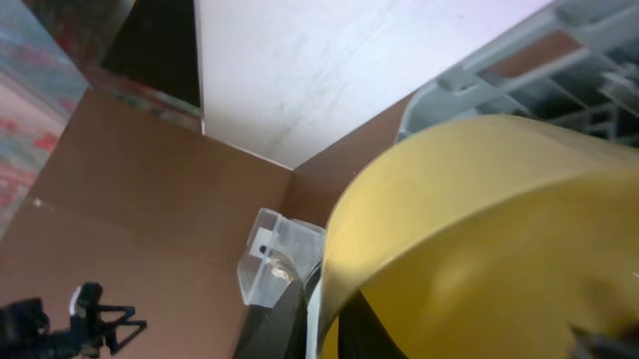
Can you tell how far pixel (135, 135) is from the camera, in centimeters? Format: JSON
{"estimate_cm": 112.4}
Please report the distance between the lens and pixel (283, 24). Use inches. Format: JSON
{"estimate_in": 19.5}
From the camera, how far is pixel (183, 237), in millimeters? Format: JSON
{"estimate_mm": 1132}
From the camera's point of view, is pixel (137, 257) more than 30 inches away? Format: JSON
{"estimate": true}
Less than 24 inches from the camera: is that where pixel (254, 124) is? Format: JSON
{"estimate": false}
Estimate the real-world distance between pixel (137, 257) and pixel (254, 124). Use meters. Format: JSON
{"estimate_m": 0.612}
